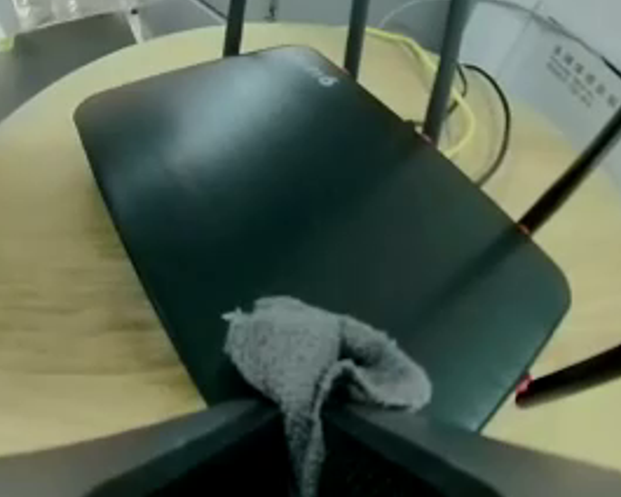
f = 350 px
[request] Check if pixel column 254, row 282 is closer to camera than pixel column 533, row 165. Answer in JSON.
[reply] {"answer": true}
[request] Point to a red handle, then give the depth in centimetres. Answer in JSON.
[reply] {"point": null, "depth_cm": null}
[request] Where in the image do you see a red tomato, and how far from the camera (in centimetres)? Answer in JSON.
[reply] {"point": null, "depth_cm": null}
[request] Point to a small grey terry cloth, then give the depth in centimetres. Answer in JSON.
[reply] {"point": [322, 357], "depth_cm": 11.1}
